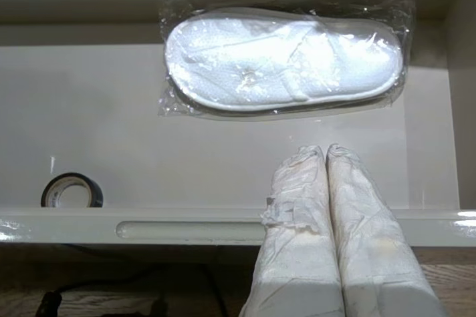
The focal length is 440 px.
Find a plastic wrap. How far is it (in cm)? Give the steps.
Position in the image: (269, 59)
Edge pixels: (164, 57), (409, 52)
Apparent span = sqrt((409 - 164)^2 + (57 - 52)^2) = 245 px
Actual span: about 28.5 cm
Depth = focal length * actual span / apparent span = 440 * 28.5 / 245 = 51.2 cm
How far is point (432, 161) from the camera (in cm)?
50.5
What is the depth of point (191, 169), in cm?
50.3
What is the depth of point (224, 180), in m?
0.500
